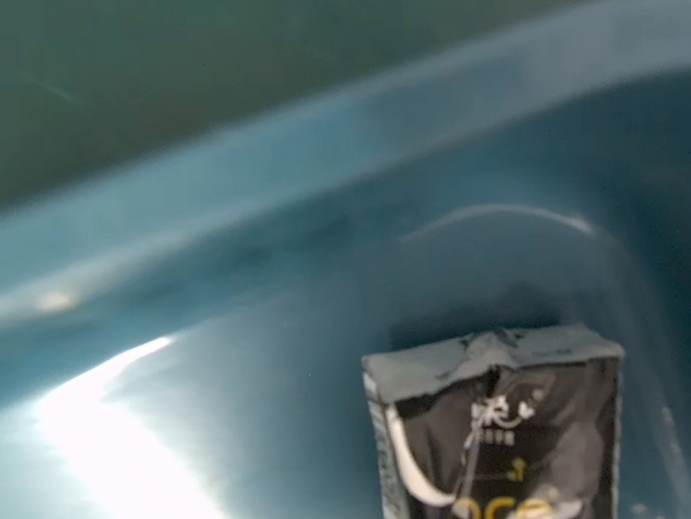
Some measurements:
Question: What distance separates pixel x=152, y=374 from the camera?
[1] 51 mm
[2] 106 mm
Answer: [2]

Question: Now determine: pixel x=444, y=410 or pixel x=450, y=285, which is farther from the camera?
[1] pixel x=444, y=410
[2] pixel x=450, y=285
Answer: [2]

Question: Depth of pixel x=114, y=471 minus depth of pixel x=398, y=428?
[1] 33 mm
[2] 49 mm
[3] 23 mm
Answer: [3]

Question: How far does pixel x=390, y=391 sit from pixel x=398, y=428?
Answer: 6 mm

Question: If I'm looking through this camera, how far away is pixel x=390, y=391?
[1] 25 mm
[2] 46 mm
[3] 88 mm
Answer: [3]

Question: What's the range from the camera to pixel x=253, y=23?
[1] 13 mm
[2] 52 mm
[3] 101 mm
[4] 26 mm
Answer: [3]

